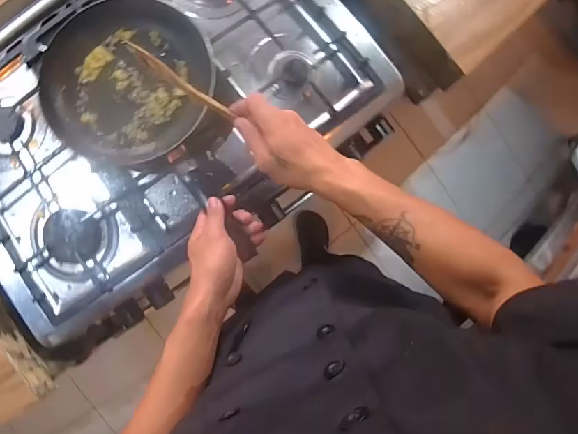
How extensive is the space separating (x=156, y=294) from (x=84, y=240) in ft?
0.530

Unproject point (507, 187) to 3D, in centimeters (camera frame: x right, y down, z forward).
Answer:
(92.6, -9.9, 163.5)

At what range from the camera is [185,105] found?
0.647m

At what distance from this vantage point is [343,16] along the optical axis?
2.350 feet

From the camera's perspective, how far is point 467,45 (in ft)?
2.334

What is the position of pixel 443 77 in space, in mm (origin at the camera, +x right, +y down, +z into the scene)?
(300, -249, 741)

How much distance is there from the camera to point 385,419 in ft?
0.758

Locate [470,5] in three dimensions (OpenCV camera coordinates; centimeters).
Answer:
(38.0, -39.5, 72.3)

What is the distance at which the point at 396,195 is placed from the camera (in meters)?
0.471

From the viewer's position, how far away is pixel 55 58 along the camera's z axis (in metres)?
0.577

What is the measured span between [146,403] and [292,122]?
37.7 cm

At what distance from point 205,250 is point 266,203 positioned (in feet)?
0.885

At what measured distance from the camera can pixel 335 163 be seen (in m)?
0.502

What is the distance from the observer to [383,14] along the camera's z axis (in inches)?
31.38

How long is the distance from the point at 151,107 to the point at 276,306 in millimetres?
361

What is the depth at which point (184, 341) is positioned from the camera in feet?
1.545
